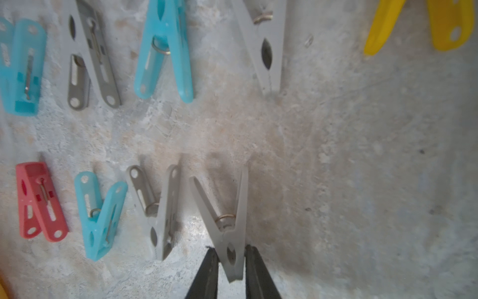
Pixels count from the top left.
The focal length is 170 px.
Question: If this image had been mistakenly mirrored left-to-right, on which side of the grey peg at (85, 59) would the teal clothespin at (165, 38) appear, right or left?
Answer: left

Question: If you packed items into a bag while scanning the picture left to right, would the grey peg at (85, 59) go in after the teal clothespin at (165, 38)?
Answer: no

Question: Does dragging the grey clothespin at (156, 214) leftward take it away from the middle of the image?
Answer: yes

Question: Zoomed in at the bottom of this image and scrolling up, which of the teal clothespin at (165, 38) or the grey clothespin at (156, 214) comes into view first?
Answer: the grey clothespin

